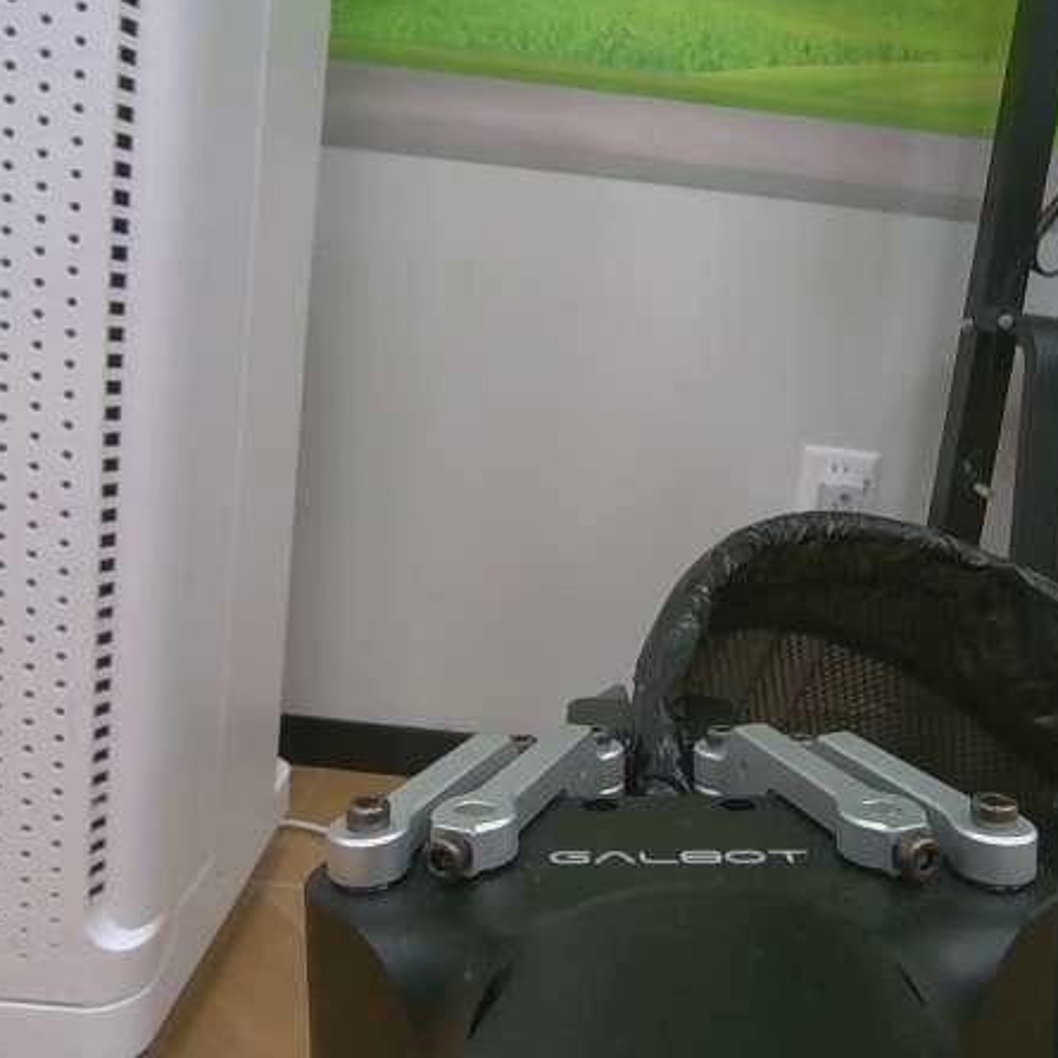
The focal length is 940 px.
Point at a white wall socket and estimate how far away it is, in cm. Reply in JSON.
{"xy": [838, 476], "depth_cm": 102.5}
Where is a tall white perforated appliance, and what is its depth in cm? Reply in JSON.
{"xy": [82, 96], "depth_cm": 46.3}
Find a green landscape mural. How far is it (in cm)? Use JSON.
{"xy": [830, 17], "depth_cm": 95.9}
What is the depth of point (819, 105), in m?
0.974
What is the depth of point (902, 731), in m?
0.289
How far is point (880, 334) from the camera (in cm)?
101.4
